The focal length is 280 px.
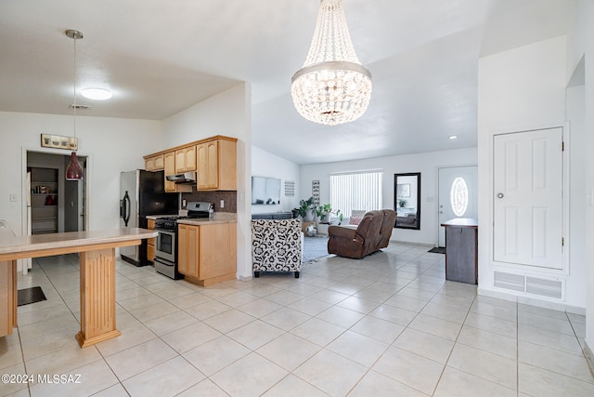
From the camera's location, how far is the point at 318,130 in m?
6.50

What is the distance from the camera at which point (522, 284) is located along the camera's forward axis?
319cm

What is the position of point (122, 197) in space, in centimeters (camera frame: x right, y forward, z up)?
(-333, 530, 2)

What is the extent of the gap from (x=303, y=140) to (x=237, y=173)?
349cm

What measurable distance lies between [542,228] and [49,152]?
7.28 metres

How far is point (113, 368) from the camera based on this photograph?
1962mm

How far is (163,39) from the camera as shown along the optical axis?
2.82m

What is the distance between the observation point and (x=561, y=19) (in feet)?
8.87

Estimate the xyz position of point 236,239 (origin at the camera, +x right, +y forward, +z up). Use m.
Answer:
(-0.92, 4.18, -0.62)

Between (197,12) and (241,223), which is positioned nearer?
(197,12)

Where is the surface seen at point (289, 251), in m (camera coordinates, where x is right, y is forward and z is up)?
(-0.12, 4.17, -0.80)

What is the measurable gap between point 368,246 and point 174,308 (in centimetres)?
372

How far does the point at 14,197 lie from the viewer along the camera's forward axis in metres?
4.46

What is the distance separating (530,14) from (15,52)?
5156mm

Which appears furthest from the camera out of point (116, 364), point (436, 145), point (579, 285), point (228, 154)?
point (436, 145)

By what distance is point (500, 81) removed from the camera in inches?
129

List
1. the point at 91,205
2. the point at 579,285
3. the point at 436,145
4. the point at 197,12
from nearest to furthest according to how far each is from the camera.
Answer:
the point at 197,12
the point at 579,285
the point at 91,205
the point at 436,145

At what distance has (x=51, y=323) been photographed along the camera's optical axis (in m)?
2.68

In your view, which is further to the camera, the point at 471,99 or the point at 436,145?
the point at 436,145

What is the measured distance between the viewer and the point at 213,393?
1710 millimetres

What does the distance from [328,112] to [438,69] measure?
2603mm

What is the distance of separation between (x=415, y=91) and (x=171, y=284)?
4.68 m

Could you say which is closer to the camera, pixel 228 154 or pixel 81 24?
pixel 81 24
